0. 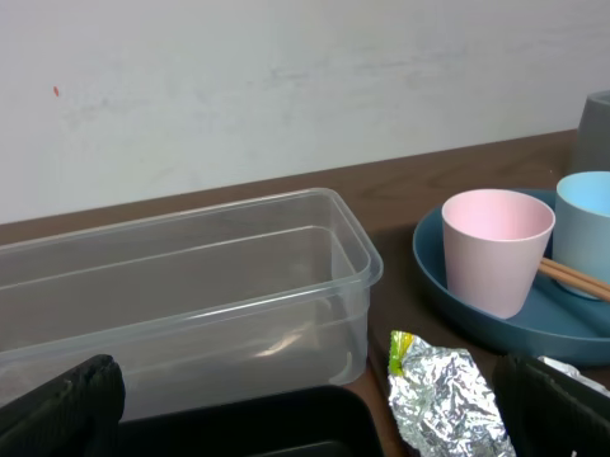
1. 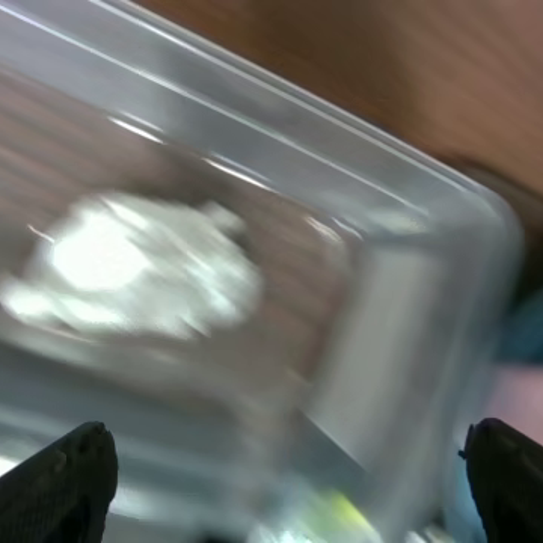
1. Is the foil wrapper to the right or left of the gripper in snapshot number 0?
Right.
